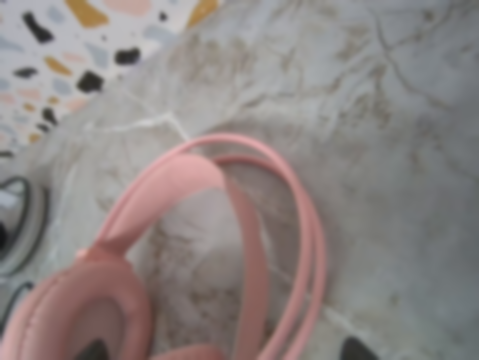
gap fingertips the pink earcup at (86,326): 5.3 inches
